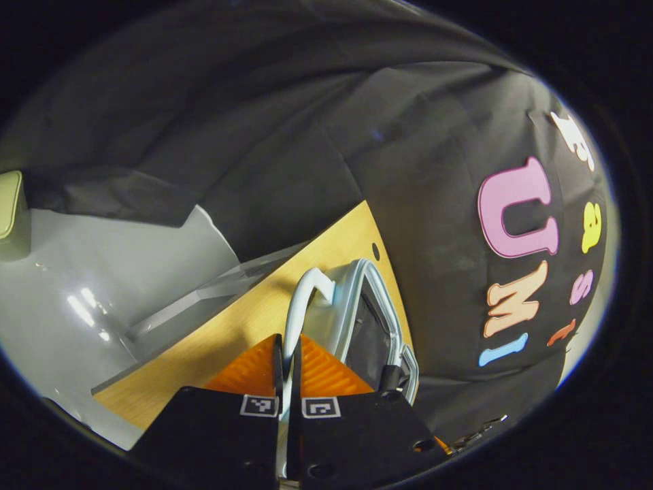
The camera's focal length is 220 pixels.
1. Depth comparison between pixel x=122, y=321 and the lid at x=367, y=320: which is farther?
pixel x=122, y=321
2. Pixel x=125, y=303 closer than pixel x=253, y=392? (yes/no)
no
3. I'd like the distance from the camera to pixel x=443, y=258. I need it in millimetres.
around 621 millimeters
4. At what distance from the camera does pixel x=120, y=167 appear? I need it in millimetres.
around 336 millimeters
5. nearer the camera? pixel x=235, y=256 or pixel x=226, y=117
pixel x=226, y=117
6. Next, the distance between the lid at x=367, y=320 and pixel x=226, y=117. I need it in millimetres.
around 569 millimeters
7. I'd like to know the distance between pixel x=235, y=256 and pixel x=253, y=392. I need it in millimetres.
around 909 millimeters
